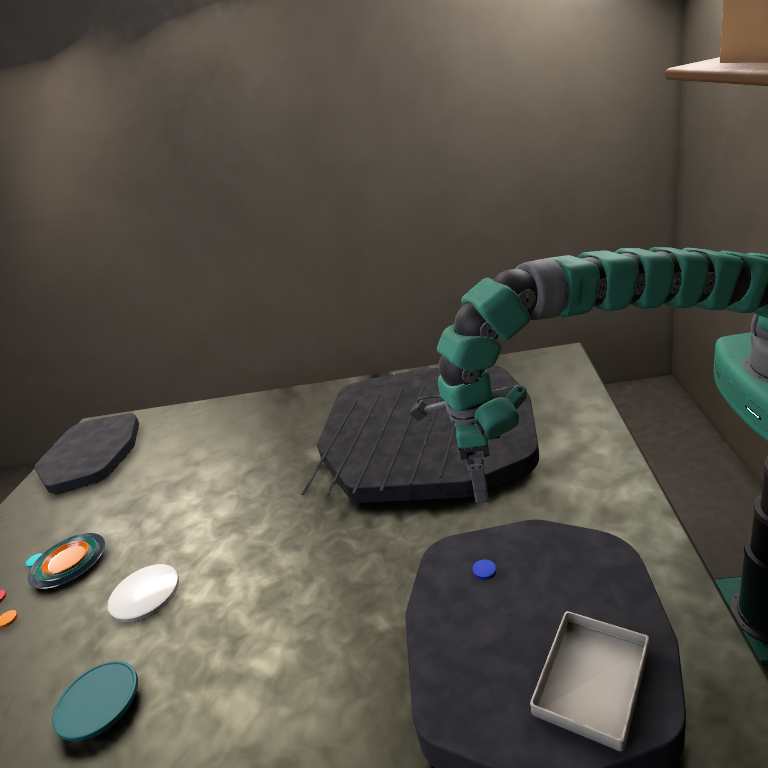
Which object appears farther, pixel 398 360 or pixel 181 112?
pixel 398 360

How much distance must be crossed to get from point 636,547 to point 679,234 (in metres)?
2.022

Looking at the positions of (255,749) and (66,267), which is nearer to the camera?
(255,749)

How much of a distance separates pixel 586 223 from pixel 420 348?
1.009 m

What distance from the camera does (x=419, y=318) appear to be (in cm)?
302.4

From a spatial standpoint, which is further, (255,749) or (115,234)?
(115,234)

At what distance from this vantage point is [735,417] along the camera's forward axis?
2407mm

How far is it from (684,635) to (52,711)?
1170mm

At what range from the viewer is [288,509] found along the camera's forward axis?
1.521 m

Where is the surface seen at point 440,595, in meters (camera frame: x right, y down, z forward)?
(0.105, 0.393, 1.089)

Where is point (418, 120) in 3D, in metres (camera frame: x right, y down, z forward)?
(0.152, -1.159, 2.577)

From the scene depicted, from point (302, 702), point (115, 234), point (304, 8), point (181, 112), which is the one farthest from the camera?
point (115, 234)

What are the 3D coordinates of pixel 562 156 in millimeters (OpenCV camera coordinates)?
(796, -1015, 2612)

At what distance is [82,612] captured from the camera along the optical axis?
52.81 inches

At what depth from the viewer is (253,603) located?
126.0 cm

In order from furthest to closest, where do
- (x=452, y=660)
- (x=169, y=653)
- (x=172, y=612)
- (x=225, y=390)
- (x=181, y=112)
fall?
(x=225, y=390) > (x=181, y=112) > (x=172, y=612) > (x=169, y=653) > (x=452, y=660)

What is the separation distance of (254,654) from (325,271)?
209.7cm

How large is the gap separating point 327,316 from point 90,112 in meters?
1.410

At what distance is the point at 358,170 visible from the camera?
2693mm

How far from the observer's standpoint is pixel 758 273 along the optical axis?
1.002 m

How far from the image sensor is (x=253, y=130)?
2.638 meters

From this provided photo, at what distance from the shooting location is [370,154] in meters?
2.657

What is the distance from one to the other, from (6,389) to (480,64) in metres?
3.074
